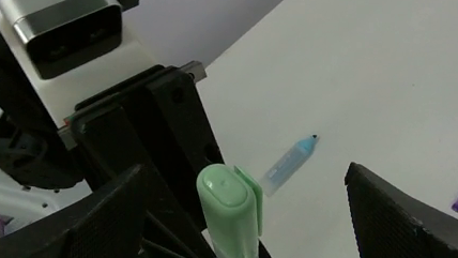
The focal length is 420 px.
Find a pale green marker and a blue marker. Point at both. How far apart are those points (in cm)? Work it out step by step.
Pale green marker: at (230, 196), depth ~ 13.6 cm
Blue marker: at (302, 149), depth ~ 54.5 cm
Offset across the image ~ 7.5 cm
Depth offset = 54.5 - 13.6 = 40.9 cm
Total distance = sqrt(offset across the image**2 + depth offset**2) = sqrt(7.5**2 + 40.9**2) = 41.6 cm
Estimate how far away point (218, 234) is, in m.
0.152
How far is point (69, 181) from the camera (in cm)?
31.3
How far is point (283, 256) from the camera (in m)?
0.481
